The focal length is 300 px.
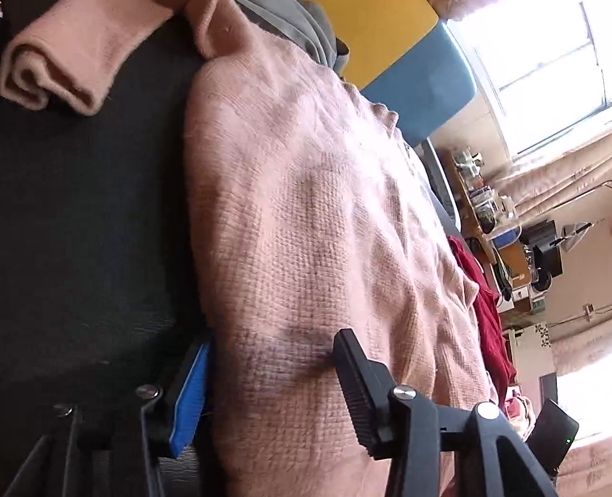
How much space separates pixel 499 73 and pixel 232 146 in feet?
5.800

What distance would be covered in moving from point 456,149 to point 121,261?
1.780 meters

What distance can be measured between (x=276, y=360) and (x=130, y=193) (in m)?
0.098

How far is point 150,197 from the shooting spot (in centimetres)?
12.6

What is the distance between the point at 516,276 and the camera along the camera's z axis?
6.390 ft

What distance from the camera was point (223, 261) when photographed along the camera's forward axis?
0.110 metres

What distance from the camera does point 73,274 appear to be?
8.7cm

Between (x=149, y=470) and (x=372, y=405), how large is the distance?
0.193 feet

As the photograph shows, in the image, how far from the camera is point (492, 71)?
115.6 cm

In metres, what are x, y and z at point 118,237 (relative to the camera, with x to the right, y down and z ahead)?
(-0.079, -0.005, 0.107)

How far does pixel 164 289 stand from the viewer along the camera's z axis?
11.4 centimetres

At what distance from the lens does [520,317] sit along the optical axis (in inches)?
94.76

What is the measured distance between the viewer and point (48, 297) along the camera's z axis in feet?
0.251

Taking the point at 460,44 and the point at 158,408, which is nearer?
the point at 158,408

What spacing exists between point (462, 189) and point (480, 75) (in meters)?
0.643

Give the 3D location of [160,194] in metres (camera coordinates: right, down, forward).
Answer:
(-0.070, -0.027, 0.131)

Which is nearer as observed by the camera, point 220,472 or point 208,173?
point 220,472

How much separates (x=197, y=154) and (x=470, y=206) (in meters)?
1.457

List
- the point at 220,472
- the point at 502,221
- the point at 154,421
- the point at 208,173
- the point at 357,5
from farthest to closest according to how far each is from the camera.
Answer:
the point at 502,221 → the point at 357,5 → the point at 208,173 → the point at 220,472 → the point at 154,421

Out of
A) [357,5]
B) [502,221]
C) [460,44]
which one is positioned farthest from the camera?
[502,221]

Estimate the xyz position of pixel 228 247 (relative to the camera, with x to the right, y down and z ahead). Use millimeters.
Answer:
(-30, 0, 112)

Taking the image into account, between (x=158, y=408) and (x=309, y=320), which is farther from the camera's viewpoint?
(x=309, y=320)

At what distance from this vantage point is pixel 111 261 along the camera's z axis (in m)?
0.102
